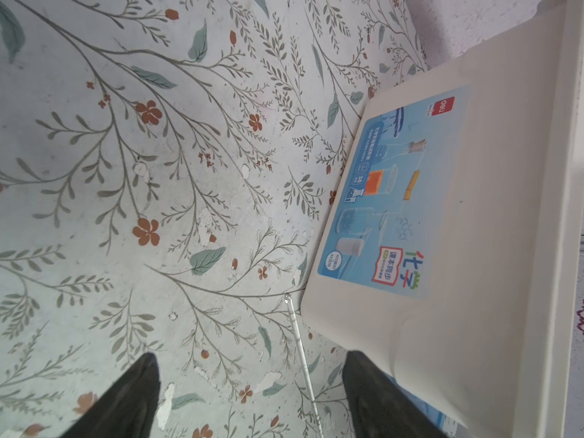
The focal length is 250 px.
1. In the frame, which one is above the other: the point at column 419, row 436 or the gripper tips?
The gripper tips appear above the point at column 419, row 436 in the frame.
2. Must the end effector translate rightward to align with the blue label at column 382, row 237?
Yes.
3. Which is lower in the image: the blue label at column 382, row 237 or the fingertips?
In the image, the fingertips appear lower than the blue label at column 382, row 237.
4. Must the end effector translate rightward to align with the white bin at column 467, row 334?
Yes.
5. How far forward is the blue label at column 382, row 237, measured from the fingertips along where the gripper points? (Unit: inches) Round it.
The blue label at column 382, row 237 is 5in ahead.
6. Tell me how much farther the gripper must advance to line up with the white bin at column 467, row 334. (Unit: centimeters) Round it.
Approx. 4cm.
